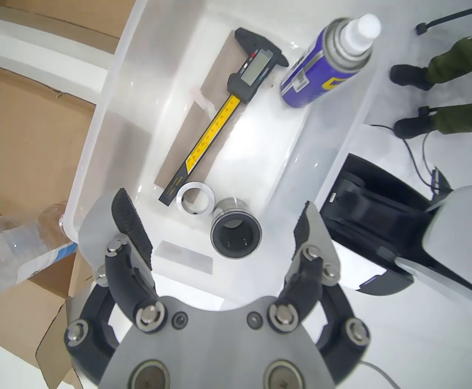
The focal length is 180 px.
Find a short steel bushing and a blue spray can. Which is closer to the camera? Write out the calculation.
Short steel bushing: at (236, 232), depth ≈ 19.7 cm
Blue spray can: at (324, 66), depth ≈ 13.3 cm
Compare the depths: 13.3 < 19.7
Closer to the camera: blue spray can
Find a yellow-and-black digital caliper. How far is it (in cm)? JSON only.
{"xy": [220, 121], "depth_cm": 21.5}
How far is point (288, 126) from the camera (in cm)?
22.5
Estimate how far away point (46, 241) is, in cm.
16.3
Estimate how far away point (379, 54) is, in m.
0.133
